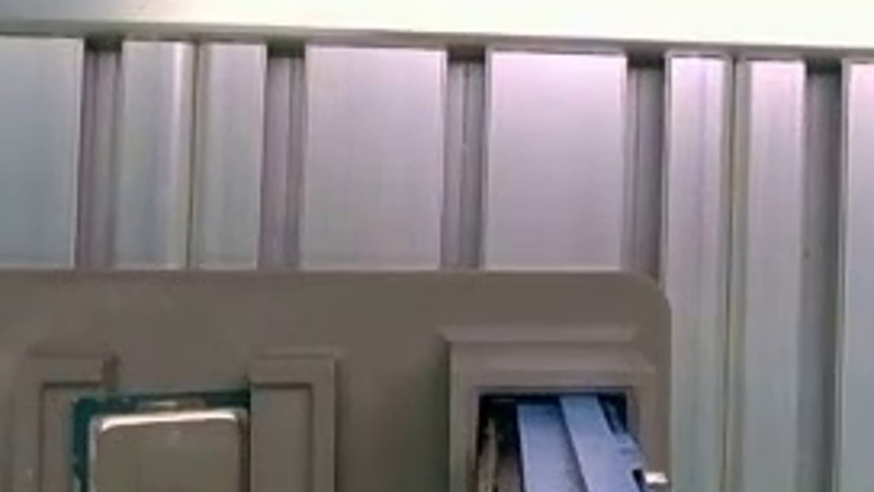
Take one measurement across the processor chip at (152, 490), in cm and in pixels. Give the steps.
Physical span: about 3.3 cm
Endpoints: (78, 490), (245, 490)
Span in the image = 245 - 78 = 167 px
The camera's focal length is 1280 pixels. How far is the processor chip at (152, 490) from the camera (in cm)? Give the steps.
Distance = focal length * physical span / span in the image = 1280 * 3.3 / 167 = 25.3 cm
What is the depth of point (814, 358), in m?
0.284
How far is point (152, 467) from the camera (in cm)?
25.9
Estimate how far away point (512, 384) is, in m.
0.238
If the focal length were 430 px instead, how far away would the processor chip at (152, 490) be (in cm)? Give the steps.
Distance = focal length * physical span / span in the image = 430 * 3.3 / 167 = 8.5 cm
